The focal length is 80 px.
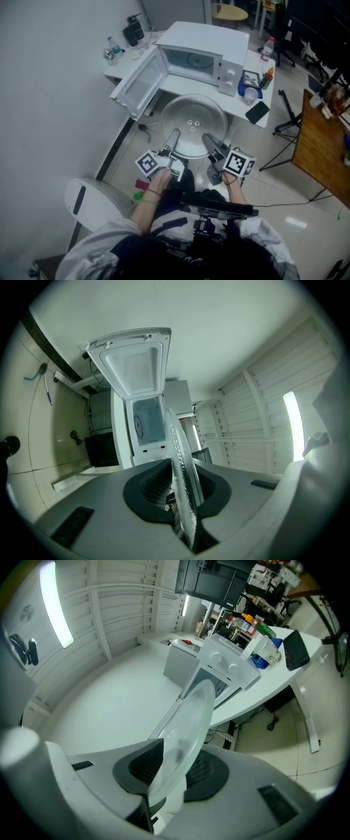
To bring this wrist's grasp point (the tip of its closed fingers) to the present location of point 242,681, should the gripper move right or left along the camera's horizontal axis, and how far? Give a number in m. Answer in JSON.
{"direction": "right", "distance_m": 0.277}

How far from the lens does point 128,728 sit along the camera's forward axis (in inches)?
32.86

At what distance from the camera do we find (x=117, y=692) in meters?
1.019

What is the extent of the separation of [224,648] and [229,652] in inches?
0.92

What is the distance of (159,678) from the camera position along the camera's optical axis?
4.234ft

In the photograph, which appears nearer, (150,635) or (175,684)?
(175,684)

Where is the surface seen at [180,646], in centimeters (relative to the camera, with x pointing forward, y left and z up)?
(86.8, -6.5, 60.7)

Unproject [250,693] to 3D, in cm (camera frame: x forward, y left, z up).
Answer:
(25.5, -29.0, 2.0)

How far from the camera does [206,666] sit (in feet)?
1.157

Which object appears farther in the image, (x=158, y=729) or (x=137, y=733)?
(x=137, y=733)

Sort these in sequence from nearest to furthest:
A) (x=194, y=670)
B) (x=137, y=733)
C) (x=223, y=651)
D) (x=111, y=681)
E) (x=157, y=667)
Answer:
(x=223, y=651) → (x=194, y=670) → (x=137, y=733) → (x=111, y=681) → (x=157, y=667)

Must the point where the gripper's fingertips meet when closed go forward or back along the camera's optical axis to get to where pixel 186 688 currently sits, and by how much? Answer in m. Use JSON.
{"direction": "forward", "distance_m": 0.402}

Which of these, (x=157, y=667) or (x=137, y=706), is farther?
(x=157, y=667)

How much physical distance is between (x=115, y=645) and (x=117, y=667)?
60.1 cm

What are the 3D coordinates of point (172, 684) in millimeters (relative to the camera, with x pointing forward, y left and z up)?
(1275, 41, 217)

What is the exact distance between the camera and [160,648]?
1.553 m

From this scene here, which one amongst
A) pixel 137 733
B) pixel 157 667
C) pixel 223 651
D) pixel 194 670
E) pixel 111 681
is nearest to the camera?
pixel 223 651

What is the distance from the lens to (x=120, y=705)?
0.940 m

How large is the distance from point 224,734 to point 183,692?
898 millimetres

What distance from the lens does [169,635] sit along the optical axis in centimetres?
181.6

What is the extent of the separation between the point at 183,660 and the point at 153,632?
5.380 feet

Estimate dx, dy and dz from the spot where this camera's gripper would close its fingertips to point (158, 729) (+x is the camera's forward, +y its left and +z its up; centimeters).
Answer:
(34.3, 8.5, -12.0)

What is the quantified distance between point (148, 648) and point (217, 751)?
2.115m

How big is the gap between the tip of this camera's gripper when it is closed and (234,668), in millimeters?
317

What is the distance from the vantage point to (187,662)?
3.148 ft

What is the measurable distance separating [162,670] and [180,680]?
1.491ft

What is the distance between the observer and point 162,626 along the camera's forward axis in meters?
1.867
